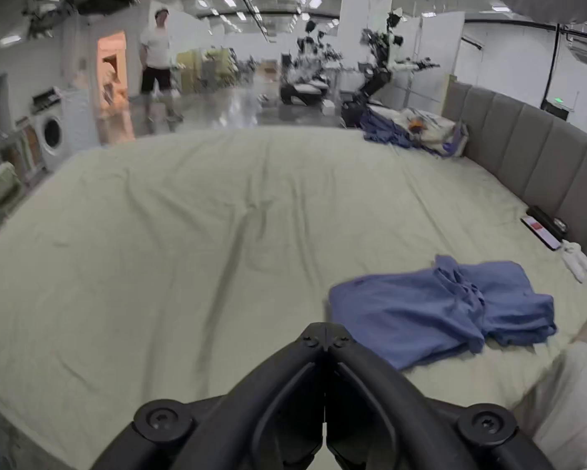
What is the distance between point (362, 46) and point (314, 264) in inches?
243.04

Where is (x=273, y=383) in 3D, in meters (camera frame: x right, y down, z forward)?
(-0.008, 0.048, 0.068)

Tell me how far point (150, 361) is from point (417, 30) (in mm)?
4134

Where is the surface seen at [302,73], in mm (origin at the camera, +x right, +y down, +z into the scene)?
(67, -2791, 3487)

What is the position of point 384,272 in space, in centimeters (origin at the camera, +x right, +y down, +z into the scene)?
(14.7, 6.3, 36.3)

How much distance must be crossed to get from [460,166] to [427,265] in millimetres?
664

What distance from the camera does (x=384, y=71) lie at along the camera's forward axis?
208.9 centimetres

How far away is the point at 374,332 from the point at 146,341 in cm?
29.1

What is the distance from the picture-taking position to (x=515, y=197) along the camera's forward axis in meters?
0.600

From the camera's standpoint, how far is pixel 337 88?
403.0 centimetres

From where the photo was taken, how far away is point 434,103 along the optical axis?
7.478ft

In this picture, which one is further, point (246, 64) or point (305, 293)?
point (246, 64)

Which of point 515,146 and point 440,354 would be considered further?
point 515,146

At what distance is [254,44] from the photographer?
5050 millimetres

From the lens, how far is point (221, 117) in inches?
122.32

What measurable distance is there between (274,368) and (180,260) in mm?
346

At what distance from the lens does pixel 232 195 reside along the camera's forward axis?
1.726 feet

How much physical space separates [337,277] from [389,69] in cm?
261.3

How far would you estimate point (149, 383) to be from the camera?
21.6 centimetres

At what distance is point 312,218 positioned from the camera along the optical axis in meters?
0.467

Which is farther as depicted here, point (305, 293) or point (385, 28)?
point (385, 28)

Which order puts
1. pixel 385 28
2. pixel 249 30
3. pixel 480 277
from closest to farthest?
pixel 480 277
pixel 385 28
pixel 249 30

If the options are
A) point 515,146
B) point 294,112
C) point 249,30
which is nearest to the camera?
point 515,146
